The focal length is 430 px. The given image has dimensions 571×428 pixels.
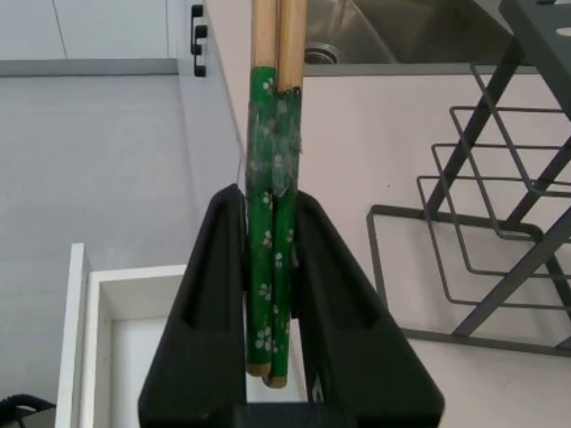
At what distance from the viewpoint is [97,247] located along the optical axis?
3.891 ft

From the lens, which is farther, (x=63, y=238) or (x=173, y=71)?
(x=173, y=71)

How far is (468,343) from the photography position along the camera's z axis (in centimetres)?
33.0

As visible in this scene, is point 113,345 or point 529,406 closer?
point 529,406

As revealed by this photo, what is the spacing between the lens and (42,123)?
1.47 m

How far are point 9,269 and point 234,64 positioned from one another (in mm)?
968

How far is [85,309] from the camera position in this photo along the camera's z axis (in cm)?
56.6

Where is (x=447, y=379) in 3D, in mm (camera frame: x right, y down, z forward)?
(111, 115, 309)

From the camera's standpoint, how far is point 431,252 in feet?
1.25

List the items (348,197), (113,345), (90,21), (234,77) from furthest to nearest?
(90,21)
(113,345)
(234,77)
(348,197)

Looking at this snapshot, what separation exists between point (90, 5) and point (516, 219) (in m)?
1.55

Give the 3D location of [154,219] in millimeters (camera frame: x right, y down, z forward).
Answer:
(-408, 19, 1275)

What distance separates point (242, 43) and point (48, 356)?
880 mm

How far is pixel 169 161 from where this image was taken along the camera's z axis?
1440 millimetres

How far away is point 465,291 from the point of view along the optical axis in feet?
1.19

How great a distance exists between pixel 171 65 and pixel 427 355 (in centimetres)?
165.6

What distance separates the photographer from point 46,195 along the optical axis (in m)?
1.27

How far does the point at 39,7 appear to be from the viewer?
140.5 cm

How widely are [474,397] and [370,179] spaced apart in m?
0.21

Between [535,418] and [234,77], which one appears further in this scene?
[234,77]

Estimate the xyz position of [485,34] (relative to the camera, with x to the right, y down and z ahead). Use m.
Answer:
(0.331, -0.301, 0.750)

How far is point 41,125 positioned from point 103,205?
1.554ft

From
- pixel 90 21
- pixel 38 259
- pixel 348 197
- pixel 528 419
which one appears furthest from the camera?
pixel 90 21
